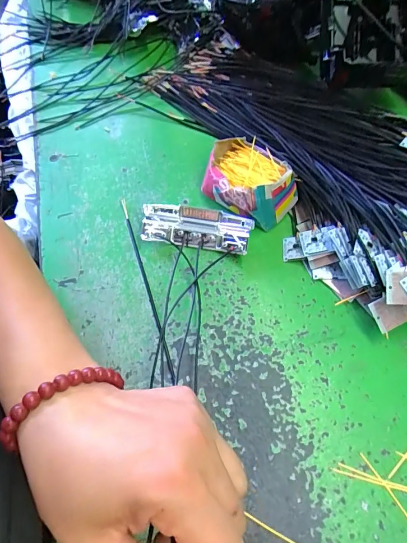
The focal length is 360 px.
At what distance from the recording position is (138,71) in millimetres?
454

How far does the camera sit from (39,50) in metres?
0.473

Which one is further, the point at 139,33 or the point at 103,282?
the point at 139,33

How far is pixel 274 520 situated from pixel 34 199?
350mm

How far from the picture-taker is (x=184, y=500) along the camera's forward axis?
0.466 ft

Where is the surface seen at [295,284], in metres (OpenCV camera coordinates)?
(0.081, 0.011, 0.317)

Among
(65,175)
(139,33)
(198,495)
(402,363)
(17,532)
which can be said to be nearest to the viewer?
(198,495)

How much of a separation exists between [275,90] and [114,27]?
244mm

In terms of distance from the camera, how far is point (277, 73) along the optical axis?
407 mm

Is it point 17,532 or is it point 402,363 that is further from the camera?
point 402,363

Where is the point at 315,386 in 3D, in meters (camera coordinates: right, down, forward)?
(0.085, 0.088, 0.275)

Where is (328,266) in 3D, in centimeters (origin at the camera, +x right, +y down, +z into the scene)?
(11.0, -0.5, 31.8)

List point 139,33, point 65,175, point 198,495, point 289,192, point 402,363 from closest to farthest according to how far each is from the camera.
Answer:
point 198,495 → point 402,363 → point 289,192 → point 65,175 → point 139,33

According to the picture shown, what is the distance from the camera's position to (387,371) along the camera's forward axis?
0.283 meters

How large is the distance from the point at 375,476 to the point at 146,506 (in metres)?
0.180

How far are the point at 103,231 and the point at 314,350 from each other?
215mm

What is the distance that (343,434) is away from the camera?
0.260 m

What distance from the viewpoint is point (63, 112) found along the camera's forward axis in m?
0.421

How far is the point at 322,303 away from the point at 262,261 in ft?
0.208

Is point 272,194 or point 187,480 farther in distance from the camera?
point 272,194

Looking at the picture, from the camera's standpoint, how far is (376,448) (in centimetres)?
25.5

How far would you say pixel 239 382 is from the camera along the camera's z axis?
27.6cm

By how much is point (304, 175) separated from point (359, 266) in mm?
105
